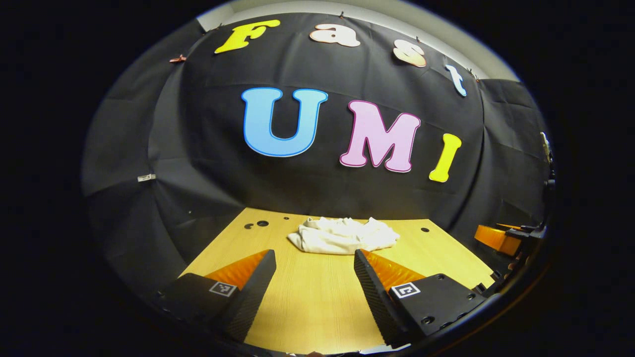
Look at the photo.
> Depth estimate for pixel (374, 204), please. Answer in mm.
Approx. 628 mm
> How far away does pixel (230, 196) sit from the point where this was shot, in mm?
Approx. 644 mm
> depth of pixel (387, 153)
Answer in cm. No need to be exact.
Approx. 54 cm
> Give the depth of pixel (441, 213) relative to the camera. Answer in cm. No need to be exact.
Approx. 66 cm
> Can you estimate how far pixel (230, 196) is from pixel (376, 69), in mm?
Approx. 850 mm
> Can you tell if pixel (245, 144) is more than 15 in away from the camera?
Yes
